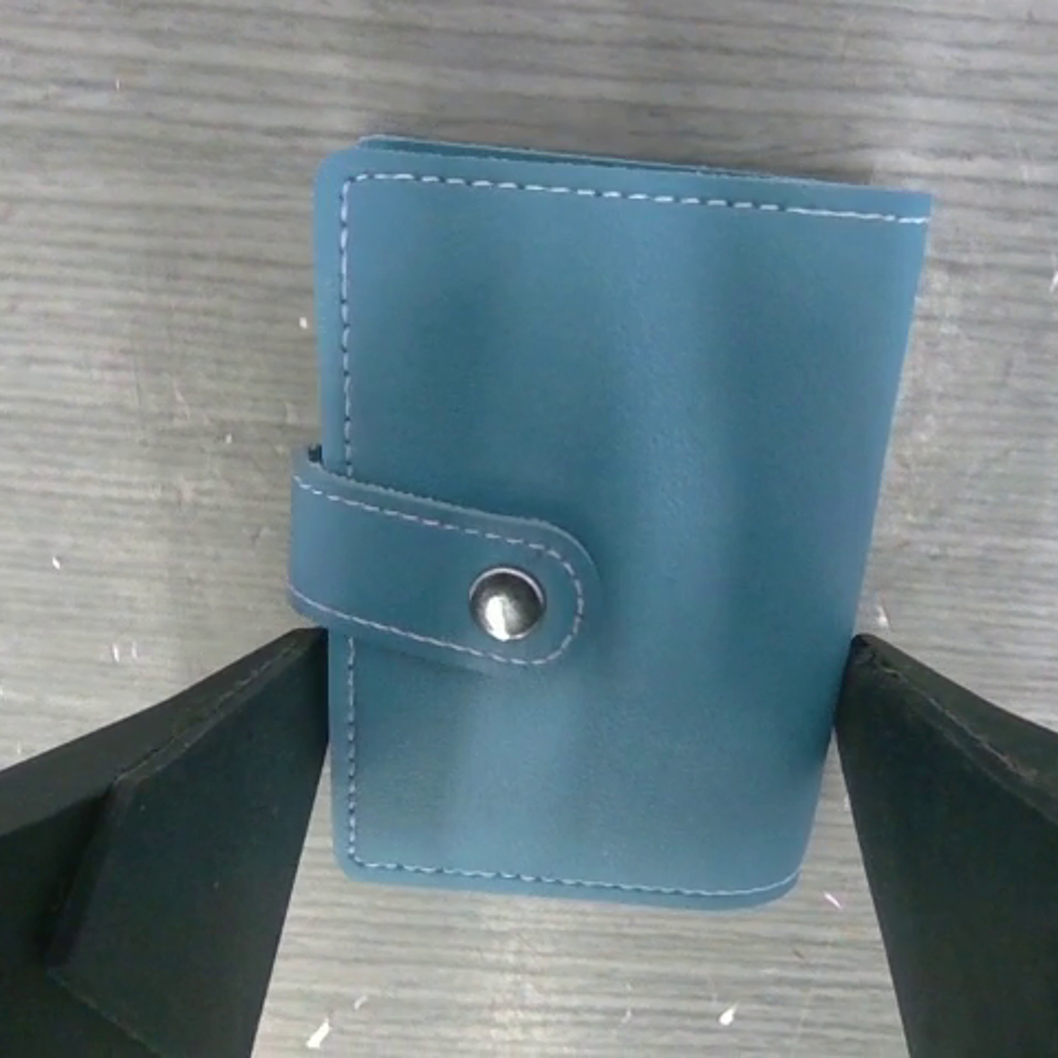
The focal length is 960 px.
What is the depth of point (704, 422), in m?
0.118
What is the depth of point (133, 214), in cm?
13.0
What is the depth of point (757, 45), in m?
0.124
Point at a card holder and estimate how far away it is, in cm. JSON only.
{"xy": [611, 329], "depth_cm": 11.5}
